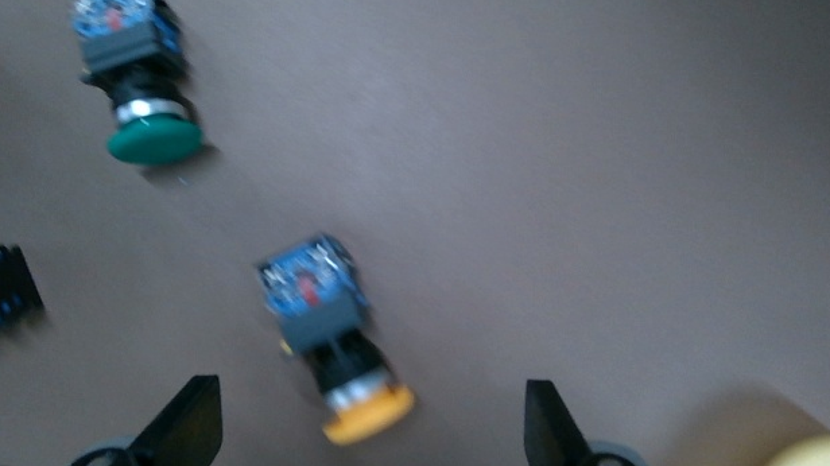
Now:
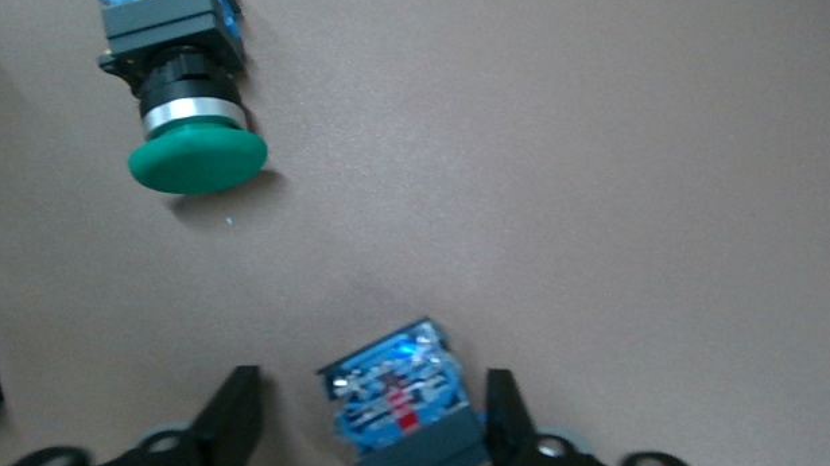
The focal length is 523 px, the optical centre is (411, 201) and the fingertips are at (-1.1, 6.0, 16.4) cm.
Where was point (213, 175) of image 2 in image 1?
[166, 152]
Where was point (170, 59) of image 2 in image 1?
[127, 75]
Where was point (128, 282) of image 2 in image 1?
[117, 225]
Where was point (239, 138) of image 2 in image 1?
[180, 127]
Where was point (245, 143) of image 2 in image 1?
[185, 130]
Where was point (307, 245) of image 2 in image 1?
[238, 194]
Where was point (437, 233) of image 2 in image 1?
[333, 180]
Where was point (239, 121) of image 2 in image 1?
[180, 114]
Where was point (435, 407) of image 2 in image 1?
[331, 293]
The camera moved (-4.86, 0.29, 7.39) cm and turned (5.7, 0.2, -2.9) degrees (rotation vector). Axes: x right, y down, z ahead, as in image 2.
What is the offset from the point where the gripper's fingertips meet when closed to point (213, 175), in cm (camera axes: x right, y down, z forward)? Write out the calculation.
Same point in image 1: (166, 152)
Lens distortion: small
Corrected for the turn = (166, 152) rotated by (-5.7, -0.2, 2.9) degrees = (167, 192)
Shift in x = 167 - 213 = -46 px
Pixels from centre = 167 - 411 = -244 px
Depth = (focal length × move right - pixels from centre × move ahead) / shift = (523 × (-4.86) - (-244) × 7.39) / (-46) = (-2541.78 - (-1803.16)) / (-46) = -738.62 / (-46) = 16.1 cm
Right of the camera = (x - centre x) × depth / focal length = (213 - 411) × 16.1 / 523 = -6.1 cm
Down from the camera = (y - centre y) × depth / focal length = (175 - 201) × 16.1 / 523 = -0.8 cm
From the fingertips = (right, down, depth) - fingertips = (-6.1, -0.8, 16.1) - (-1.1, 6.0, 16.4) = (-5.0, -6.8, -0.3) cm
Between the fingers? no
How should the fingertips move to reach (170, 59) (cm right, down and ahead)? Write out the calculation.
Same point in image 1: (127, 75)
Lens distortion: small
Corrected for the turn = (127, 75) rotated by (-5.7, -0.2, 2.9) degrees = (136, 115)
Shift in y = 115 - 59 = 56 px
Pixels from centre = 115 - 201 = -86 px
Depth = (focal length × move down - pixels from centre × move ahead) / shift = (523 × 0.29 - (-86) × 7.39) / 56 = (151.67 - (-635.54)) / 56 = 787.21 / 56 = 14.1 cm
Right of the camera = (x - centre x) × depth / focal length = (170 - 411) × 14.1 / 523 = -6.5 cm
Down from the camera = (y - centre y) × depth / focal length = (59 - 201) × 14.1 / 523 = -3.8 cm
From the fingertips = (right, down, depth) - fingertips = (-6.5, -3.8, 14.1) - (-1.1, 6.0, 16.4) = (-5.4, -9.8, -2.3) cm
Between the fingers? no
